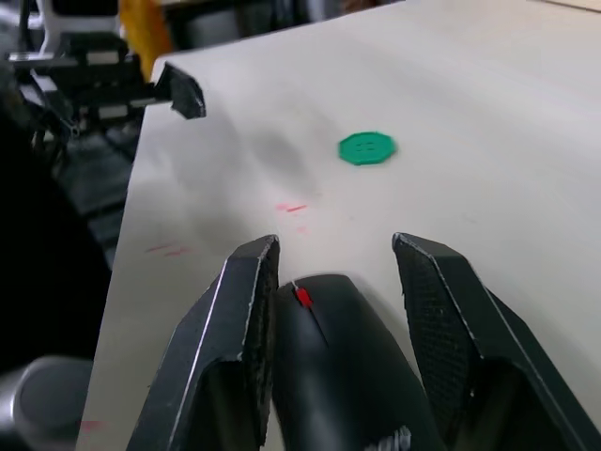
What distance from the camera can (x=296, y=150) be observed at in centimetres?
33.1

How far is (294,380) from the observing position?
14.8 centimetres

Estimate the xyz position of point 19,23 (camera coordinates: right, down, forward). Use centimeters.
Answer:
(-17.7, -12.6, 23.1)

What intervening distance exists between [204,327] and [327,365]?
96 mm

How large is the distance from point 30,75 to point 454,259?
27.8cm

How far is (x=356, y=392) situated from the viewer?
135 mm

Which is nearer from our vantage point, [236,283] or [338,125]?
[236,283]

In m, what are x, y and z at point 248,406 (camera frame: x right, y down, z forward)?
(-0.009, 0.031, 0.061)

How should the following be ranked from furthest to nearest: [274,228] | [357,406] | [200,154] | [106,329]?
[200,154], [274,228], [106,329], [357,406]

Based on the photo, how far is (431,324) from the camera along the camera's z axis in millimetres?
74

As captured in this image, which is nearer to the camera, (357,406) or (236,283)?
(236,283)

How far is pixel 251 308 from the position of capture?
6.4 centimetres

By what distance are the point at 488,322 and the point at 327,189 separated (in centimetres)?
22.4

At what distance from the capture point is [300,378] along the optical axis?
5.78 inches

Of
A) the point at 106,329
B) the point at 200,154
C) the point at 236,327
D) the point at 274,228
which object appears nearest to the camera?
the point at 236,327

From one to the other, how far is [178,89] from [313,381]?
0.223 meters

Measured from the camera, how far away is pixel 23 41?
0.767 ft

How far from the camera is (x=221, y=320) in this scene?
0.063 m

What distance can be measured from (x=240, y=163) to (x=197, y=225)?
80mm

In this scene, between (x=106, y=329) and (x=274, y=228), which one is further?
(x=274, y=228)

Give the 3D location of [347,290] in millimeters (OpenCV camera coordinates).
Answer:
(23, 33, 179)

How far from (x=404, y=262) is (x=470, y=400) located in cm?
3.8

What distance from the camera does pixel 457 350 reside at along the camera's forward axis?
6.4 cm
